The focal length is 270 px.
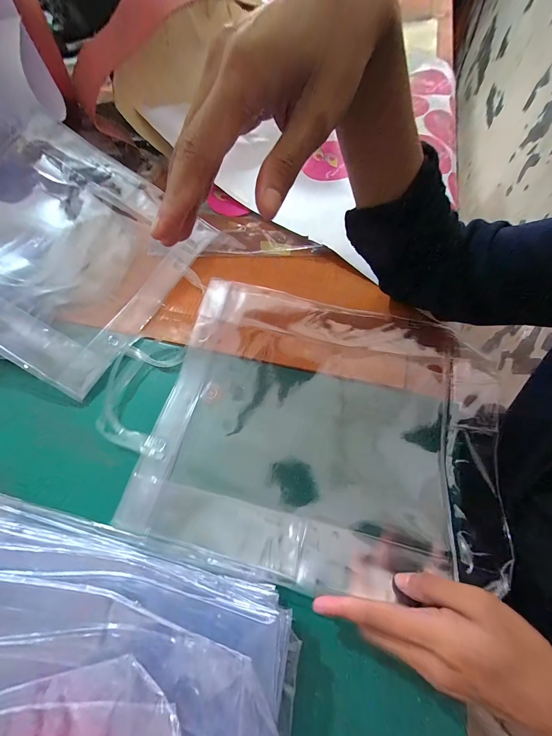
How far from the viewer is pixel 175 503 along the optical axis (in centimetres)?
24.6

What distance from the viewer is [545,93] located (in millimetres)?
808

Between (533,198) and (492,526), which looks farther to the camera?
(533,198)

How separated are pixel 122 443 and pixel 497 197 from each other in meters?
1.44

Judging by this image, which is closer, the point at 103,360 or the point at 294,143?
the point at 294,143

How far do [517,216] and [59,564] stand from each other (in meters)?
1.37

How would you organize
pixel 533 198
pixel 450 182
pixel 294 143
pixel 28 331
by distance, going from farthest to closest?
pixel 533 198 > pixel 450 182 > pixel 28 331 > pixel 294 143

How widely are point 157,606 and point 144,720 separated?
0.05 m

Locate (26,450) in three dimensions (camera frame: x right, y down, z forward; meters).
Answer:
(-0.269, 0.089, 0.291)

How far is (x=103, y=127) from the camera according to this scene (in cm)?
41.1

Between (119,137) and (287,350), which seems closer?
(287,350)

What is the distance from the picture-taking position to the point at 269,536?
232mm

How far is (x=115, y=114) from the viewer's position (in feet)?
1.33

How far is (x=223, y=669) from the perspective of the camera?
0.551ft

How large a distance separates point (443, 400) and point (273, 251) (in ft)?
0.91

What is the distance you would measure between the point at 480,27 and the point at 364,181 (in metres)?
1.82

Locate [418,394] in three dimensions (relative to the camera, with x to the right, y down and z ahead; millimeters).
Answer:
(148, 27, 279)

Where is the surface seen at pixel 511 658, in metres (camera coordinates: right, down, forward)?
(0.131, 0.162, 0.150)

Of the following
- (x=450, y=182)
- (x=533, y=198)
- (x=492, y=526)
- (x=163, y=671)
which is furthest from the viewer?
(x=533, y=198)

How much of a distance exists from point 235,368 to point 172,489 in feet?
0.44

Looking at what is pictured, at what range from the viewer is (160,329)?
0.33 metres

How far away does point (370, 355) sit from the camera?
0.30m

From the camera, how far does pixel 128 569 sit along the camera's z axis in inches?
8.84
